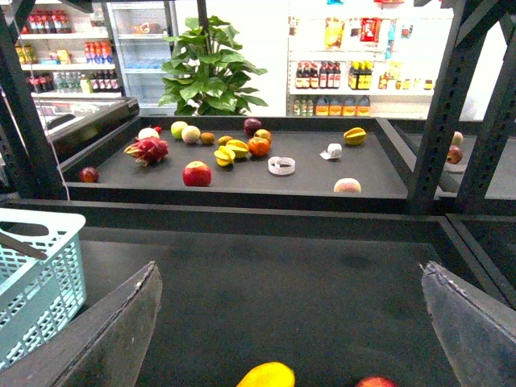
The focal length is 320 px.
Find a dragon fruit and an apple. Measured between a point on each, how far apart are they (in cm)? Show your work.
Dragon fruit: pixel (149, 149), depth ≈ 123.1 cm
Apple: pixel (196, 172), depth ≈ 106.4 cm
Difference across the image ≈ 23.6 cm
Depth difference = 123.1 − 106.4 = 16.7 cm
Straight-line distance = √(difference across the image² + depth difference²) = √(23.6² + 16.7²) = 28.9 cm
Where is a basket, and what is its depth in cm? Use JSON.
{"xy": [42, 292], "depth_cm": 50.3}
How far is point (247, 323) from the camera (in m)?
0.61
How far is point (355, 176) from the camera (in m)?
1.12
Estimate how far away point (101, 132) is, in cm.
137.7
